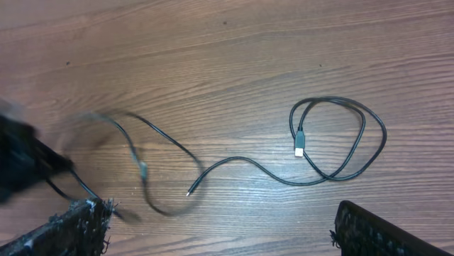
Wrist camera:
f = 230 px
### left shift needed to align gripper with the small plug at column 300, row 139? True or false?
false

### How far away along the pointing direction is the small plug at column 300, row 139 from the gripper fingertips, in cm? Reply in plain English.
The fingertips would draw even with the small plug at column 300, row 139 after a forward move of 26.2 centimetres.

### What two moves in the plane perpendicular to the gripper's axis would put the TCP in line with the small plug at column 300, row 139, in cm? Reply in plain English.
To line the gripper up with the small plug at column 300, row 139 in its own frame, it should move 12.1 centimetres to the right and 10.4 centimetres down.

